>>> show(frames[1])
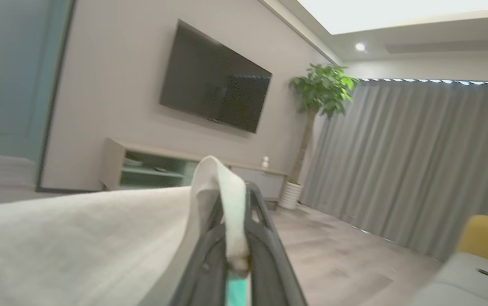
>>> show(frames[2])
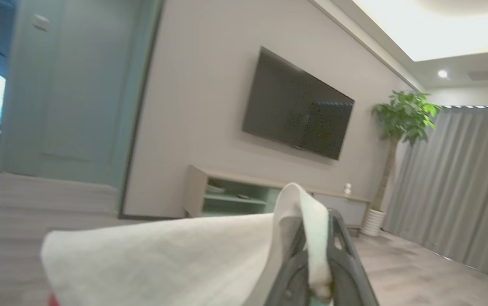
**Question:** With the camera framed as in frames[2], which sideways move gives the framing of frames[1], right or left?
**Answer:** Right

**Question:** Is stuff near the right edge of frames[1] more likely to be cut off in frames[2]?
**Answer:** Yes

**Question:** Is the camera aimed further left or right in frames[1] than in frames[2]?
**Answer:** Right

